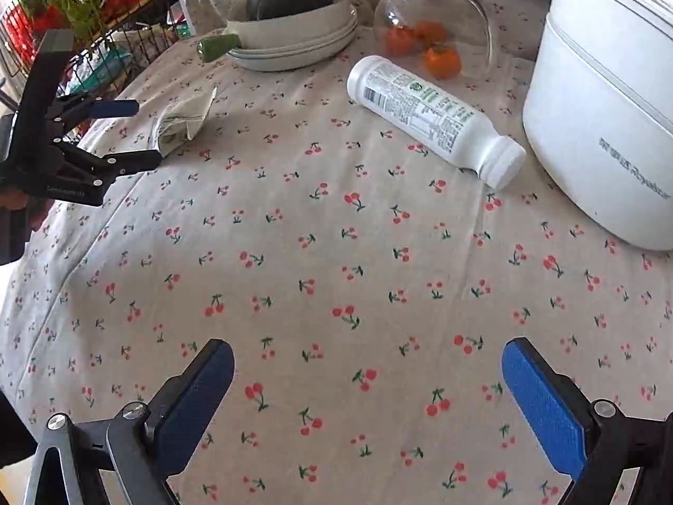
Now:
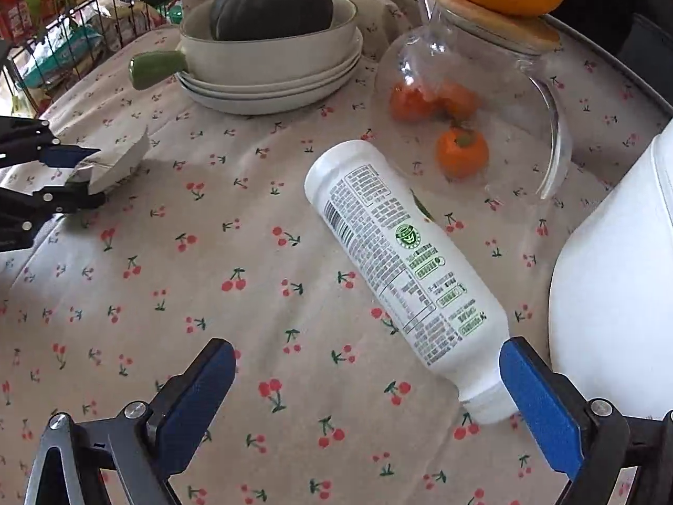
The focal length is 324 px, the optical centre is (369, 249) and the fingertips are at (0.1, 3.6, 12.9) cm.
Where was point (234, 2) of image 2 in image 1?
out of view
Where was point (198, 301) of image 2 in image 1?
[291, 164]
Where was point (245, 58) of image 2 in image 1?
[283, 28]
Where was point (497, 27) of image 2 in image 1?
out of view
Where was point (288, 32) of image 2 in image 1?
[309, 8]
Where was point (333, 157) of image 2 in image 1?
[360, 66]
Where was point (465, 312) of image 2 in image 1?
[460, 112]
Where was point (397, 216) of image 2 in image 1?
[408, 80]
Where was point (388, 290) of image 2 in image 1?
[413, 117]
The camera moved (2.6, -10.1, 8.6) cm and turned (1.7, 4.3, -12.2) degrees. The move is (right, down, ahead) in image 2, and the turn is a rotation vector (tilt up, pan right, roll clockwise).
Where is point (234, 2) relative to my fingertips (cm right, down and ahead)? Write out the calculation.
Same point in image 1: out of view, so can't triangulate
Depth ~ 16.7 cm
Right of the camera ~ -9.7 cm
Down from the camera ~ -17.7 cm
Offset = (right, down, depth) - fingertips = (-9.7, -17.7, 16.7) - (0.1, 3.6, 12.9) = (-9.8, -21.3, 3.8) cm
Would closing now pinch that exact spot? no
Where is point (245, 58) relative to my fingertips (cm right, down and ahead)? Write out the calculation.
Same point in image 1: (283, 28)
Lens distortion: too large to triangulate
Depth ~ 17.9 cm
Right of the camera ~ -8.3 cm
Down from the camera ~ -12.8 cm
Offset = (right, down, depth) - fingertips = (-8.3, -12.8, 17.9) - (0.1, 3.6, 12.9) = (-8.4, -16.4, 5.0) cm
Would closing now pinch that exact spot? no
